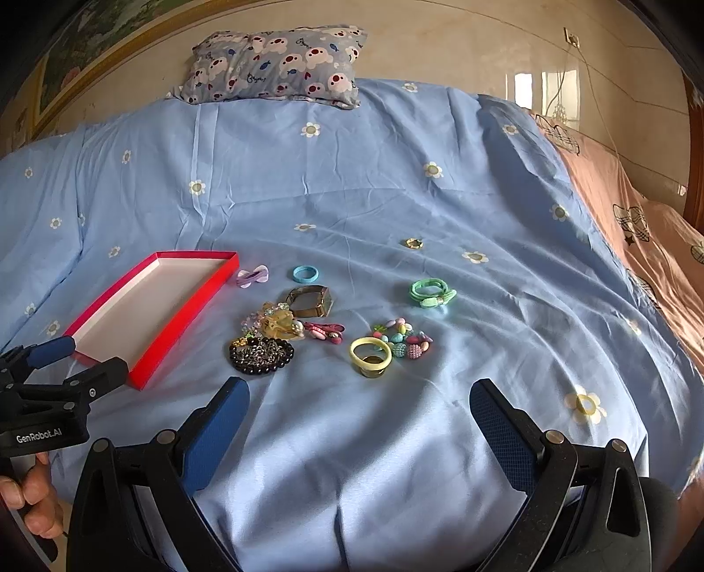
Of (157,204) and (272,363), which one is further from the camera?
(157,204)

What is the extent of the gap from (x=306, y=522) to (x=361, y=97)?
80.9 cm

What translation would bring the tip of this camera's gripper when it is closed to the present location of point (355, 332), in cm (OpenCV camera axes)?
(-0.3, -0.5, 15.1)

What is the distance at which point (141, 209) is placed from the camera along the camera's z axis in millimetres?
539

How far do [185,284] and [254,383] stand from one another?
0.885ft

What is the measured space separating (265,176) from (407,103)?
16.56 inches

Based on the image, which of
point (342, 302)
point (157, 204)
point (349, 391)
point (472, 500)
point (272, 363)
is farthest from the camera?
point (157, 204)

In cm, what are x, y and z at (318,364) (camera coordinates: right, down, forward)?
(-3.5, 5.7, 24.1)

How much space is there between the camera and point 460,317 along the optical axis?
29.2cm

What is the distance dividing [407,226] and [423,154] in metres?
0.215

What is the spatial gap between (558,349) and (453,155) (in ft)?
1.788

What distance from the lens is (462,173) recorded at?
572mm

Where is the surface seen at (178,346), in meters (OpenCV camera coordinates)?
(-0.207, 0.052, 0.261)

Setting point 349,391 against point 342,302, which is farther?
point 342,302

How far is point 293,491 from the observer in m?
0.138

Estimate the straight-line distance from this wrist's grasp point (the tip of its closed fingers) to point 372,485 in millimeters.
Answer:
81

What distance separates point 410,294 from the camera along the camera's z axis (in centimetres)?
31.9

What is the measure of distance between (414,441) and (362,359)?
9.7cm

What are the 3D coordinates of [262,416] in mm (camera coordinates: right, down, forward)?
(-73, 87, 185)

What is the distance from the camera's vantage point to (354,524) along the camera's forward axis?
12.3cm

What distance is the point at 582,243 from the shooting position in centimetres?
40.5

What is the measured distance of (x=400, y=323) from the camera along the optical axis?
0.277 m

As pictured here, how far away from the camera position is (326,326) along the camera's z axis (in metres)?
0.272

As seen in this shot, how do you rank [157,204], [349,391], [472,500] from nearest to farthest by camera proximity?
[472,500] < [349,391] < [157,204]

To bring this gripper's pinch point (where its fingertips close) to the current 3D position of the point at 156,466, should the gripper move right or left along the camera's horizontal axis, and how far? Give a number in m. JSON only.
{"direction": "left", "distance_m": 0.054}

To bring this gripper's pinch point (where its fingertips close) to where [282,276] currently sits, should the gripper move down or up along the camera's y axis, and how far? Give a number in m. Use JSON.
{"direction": "up", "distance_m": 0.075}

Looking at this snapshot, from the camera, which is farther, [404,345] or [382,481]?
[404,345]
